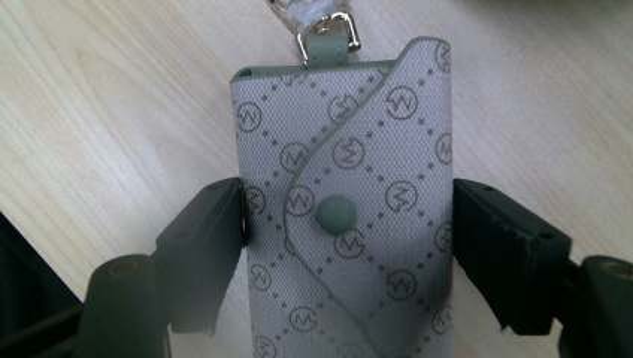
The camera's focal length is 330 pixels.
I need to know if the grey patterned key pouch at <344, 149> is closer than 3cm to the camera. No.
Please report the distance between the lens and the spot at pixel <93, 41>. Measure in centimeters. 11.7cm.
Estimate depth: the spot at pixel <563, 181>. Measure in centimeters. 10.5cm.
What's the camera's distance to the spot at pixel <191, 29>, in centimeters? 11.2cm.
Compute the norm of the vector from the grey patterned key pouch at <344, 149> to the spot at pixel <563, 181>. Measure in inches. 3.0in.
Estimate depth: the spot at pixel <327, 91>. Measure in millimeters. 89mm.
